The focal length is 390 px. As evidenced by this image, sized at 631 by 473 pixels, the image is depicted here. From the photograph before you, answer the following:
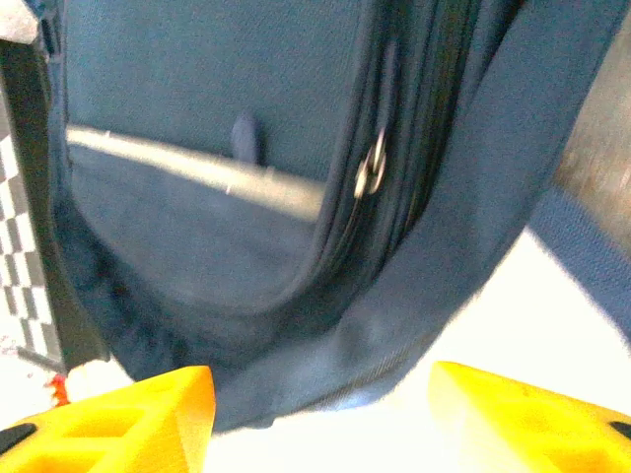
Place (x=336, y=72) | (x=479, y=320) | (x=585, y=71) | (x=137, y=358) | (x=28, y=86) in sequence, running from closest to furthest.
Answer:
1. (x=585, y=71)
2. (x=336, y=72)
3. (x=479, y=320)
4. (x=137, y=358)
5. (x=28, y=86)

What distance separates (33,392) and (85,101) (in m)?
0.590

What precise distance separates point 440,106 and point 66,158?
0.868 ft

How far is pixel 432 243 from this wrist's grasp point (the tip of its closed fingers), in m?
0.048

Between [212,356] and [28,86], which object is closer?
[212,356]

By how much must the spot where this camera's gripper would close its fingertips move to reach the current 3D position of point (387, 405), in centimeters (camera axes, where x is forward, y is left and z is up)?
(11.1, -3.7, -5.5)

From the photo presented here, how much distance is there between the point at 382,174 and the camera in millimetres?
118

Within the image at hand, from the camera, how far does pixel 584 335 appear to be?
14.3cm

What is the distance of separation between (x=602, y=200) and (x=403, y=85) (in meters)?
0.084

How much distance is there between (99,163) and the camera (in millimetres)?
235

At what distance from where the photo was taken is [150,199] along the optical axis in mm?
203

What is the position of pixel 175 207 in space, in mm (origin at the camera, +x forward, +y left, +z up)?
(189, 70, 14)

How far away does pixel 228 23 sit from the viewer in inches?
5.77

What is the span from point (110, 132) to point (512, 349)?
0.235m

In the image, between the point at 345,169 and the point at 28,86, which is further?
the point at 28,86

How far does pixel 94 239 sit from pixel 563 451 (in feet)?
0.946

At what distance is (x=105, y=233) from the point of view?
0.238 metres

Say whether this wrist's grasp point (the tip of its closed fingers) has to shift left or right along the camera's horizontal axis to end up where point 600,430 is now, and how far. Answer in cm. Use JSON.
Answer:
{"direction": "right", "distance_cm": 4.4}

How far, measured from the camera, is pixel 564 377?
5.89 inches

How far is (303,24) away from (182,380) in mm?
112

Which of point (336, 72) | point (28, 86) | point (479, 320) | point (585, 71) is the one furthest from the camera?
point (28, 86)

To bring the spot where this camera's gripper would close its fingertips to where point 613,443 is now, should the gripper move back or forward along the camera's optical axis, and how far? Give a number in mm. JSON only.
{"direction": "back", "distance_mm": 36}

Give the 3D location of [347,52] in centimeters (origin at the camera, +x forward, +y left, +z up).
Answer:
(11.6, -0.9, 5.6)

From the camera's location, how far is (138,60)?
0.190 meters

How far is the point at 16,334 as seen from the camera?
19.49 inches

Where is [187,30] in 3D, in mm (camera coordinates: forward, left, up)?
(162, 55, 88)
